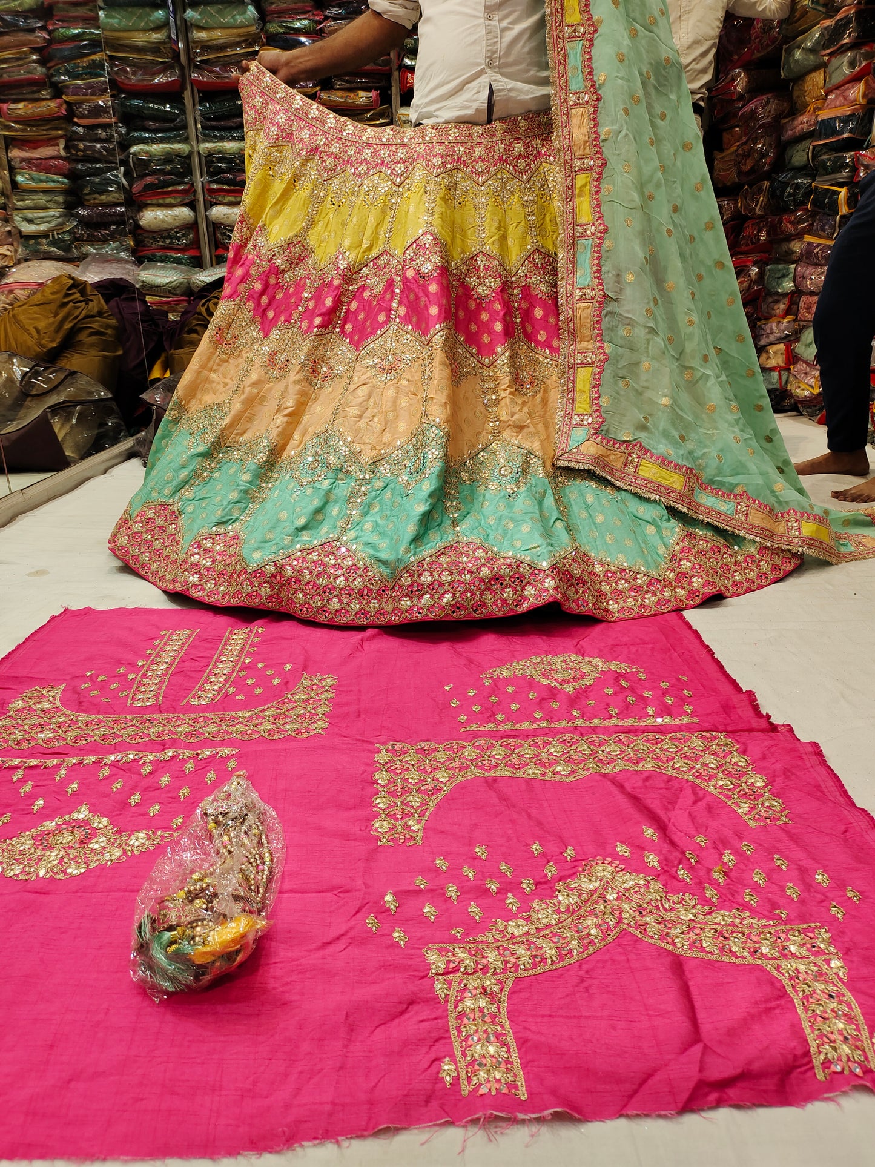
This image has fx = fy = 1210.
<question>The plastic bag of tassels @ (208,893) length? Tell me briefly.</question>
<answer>About 0.22 metres, I think.</answer>
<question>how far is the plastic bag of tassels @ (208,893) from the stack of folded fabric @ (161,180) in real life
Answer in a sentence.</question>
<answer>That's roughly 3.29 metres.</answer>
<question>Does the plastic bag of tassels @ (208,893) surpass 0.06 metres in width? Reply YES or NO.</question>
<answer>YES</answer>
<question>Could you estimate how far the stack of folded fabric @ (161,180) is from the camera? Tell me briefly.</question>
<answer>Close to 3.96 metres.</answer>
